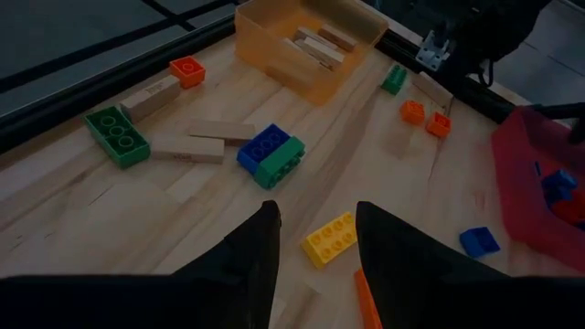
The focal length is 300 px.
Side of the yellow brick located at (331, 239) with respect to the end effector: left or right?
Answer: right
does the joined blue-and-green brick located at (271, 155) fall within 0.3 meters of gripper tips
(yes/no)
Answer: Yes
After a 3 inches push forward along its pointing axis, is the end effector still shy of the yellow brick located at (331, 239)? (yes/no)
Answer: Yes
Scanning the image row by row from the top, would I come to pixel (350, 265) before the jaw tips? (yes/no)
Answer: No
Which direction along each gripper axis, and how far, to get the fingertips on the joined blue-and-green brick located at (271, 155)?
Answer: Left by 0.036 meters; down by 0.044 meters; forward by 0.213 meters
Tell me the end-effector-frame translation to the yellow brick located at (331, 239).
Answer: Right by 0.027 meters; down by 0.117 meters; forward by 0.162 meters
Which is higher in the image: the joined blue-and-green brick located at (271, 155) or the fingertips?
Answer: The joined blue-and-green brick located at (271, 155)
